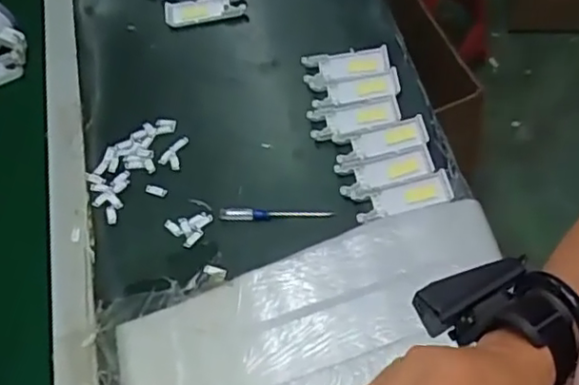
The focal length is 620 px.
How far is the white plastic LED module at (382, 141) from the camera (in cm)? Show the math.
Endpoints: (337, 158), (426, 127)
Physical size ≈ 10.8 cm
Size in pixels = √((426 - 337)² + (158 - 127)²) = 94 px
Distance = focal length × physical size / size in pixels = 620 × 10.8 / 94 = 71.2 cm
